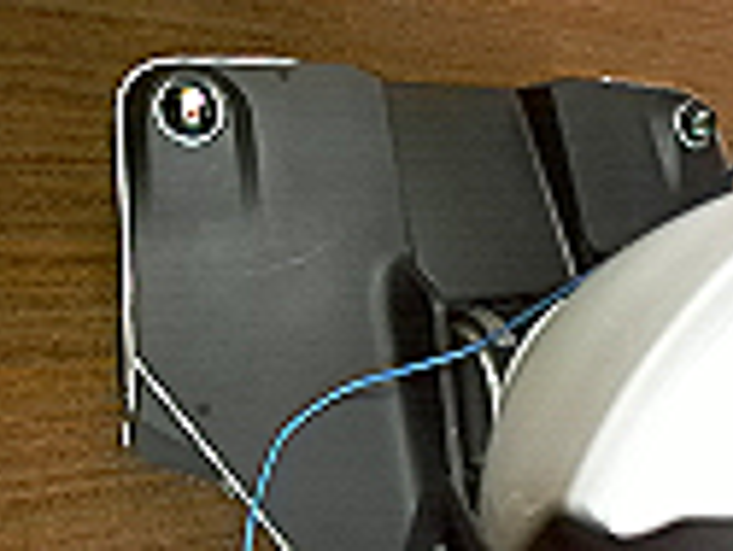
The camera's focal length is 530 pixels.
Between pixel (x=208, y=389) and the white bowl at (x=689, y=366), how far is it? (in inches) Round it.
13 inches.
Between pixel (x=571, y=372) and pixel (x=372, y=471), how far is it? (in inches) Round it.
12 inches.
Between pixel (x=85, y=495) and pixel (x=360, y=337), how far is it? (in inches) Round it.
12 inches.
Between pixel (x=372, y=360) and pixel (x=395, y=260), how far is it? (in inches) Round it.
3 inches.
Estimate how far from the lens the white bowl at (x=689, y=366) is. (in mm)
123 millimeters.
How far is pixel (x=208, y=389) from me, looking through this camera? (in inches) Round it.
16 inches.
